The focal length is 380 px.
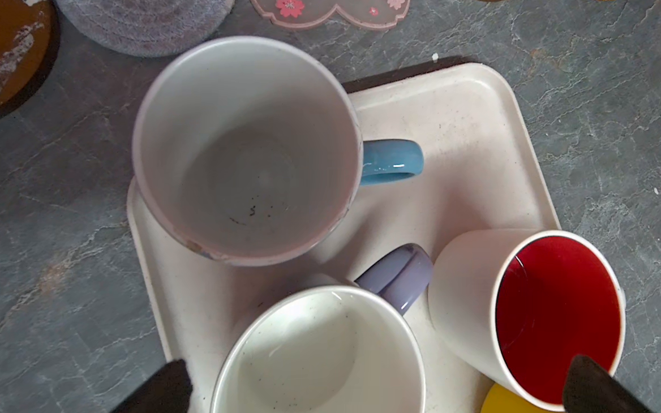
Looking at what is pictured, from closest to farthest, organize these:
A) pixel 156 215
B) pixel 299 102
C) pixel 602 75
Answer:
pixel 156 215, pixel 299 102, pixel 602 75

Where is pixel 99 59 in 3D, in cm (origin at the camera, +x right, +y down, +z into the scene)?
(-13.7, -8.4, 24.0)

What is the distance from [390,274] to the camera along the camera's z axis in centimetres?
18.8

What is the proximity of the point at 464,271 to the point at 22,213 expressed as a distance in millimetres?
244

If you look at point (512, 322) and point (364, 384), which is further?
point (512, 322)

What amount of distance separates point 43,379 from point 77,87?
14.9 cm

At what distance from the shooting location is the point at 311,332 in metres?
0.24

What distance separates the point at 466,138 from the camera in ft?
0.90

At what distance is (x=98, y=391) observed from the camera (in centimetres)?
23.2

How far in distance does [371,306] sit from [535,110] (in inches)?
8.64

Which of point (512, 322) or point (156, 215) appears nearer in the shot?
point (156, 215)

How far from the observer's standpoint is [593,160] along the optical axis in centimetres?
29.9

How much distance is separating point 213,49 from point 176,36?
0.12 meters

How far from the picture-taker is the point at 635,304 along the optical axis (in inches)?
11.71

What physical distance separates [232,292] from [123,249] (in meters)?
0.07

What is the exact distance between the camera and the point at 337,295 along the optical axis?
240 mm

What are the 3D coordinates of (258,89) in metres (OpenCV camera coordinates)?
(-0.033, -0.053, 0.182)

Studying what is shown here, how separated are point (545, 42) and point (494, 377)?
0.841ft

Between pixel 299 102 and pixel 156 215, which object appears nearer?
pixel 156 215

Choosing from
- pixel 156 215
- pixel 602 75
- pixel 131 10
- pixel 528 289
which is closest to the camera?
pixel 156 215

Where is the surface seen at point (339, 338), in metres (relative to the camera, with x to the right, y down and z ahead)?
(0.007, 0.074, 0.246)

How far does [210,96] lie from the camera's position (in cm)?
17.3

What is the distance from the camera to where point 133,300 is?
237 mm
